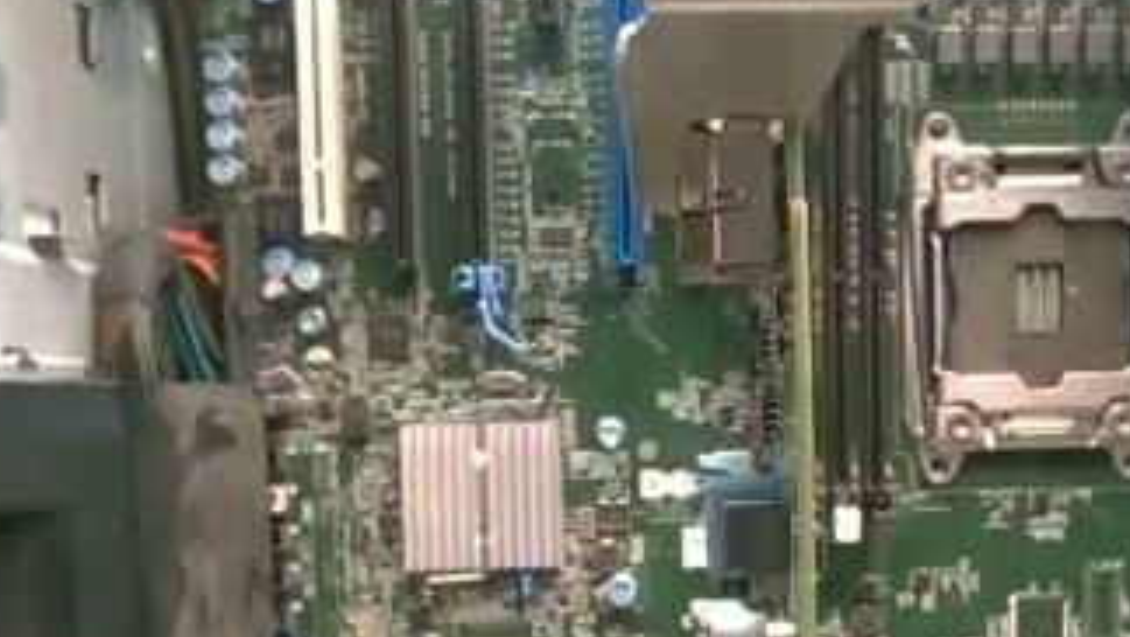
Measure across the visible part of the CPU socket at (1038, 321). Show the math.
Physical span ≈ 8.4 cm
Edge pixels: (1032, 148), (1043, 449)
Span in pixels = √((1043 − 1032)² + (449 − 148)²) = 301 px
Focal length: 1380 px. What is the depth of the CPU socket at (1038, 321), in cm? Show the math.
Depth = focal length × physical span / span in pixels = 1380 × 8.4 / 301 = 38.5 cm
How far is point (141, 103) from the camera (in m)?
0.35
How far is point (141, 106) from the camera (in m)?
0.35
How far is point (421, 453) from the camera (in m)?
0.38
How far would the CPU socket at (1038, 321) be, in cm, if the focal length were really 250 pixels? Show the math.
Depth = focal length × physical span / span in pixels = 250 × 8.4 / 301 = 7.0 cm
